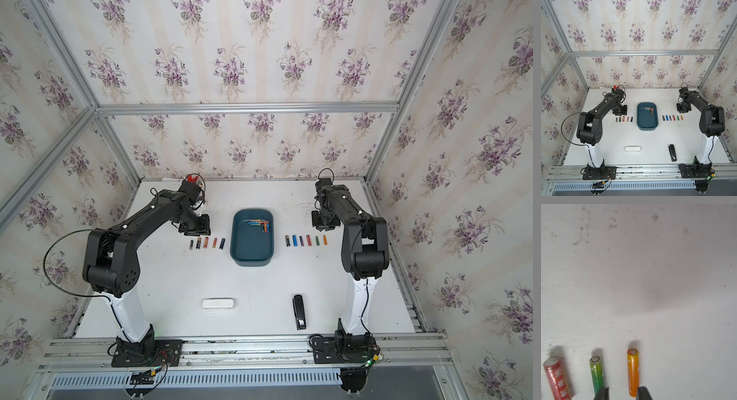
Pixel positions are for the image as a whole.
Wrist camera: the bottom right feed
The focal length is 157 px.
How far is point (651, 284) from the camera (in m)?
0.125
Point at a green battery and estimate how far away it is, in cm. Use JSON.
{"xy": [597, 373], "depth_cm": 13.5}
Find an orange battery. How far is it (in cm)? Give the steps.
Location: (633, 373)
Edge pixels: (632, 348), (634, 397)
Size in the image = √((634 - 632)² + (397 - 348)²) = 49 px
Actual size ≈ 4.6 cm
Distance from the camera = focal length · actual size / size in the image = 157 · 4.6 / 49 = 14.7 cm
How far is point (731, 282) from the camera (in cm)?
13.1
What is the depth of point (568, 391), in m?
0.141
